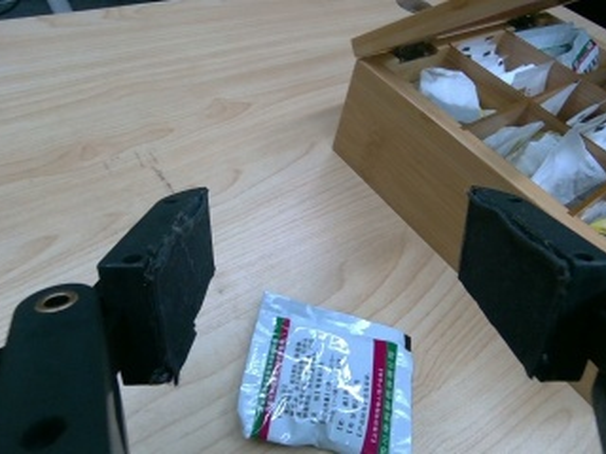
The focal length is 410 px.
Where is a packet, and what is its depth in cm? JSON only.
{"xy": [326, 383], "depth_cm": 18.7}
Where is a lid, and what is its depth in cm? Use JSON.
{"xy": [379, 42], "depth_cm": 23.3}
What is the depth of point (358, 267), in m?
0.244
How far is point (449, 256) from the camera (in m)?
0.253
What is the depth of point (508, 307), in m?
0.088
